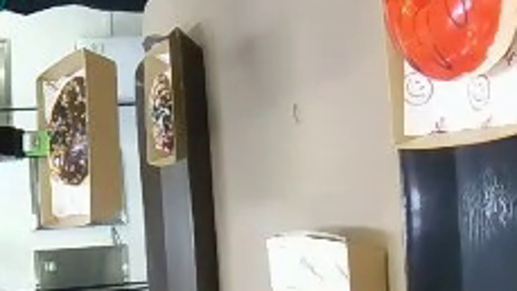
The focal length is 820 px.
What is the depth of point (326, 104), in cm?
58.3
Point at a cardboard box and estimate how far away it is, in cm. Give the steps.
Location: (165, 59)
Opposite edges: (161, 39), (166, 166)
Apparent size = √((166 − 161)² + (166 − 39)²) = 127 px
True size ≈ 15.1 cm
Distance from the camera = focal length × true size / apparent size = 820 × 15.1 / 127 = 97.5 cm
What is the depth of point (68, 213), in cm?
68.8
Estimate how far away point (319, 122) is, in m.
0.597
